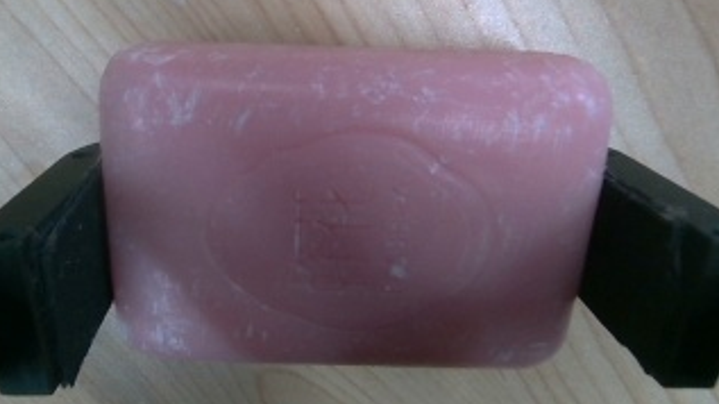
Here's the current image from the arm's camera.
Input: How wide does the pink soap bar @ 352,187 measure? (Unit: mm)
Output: ~47 mm
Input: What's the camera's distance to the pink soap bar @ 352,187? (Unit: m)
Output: ~0.068 m
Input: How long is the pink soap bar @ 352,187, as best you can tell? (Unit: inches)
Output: ~2.8 in
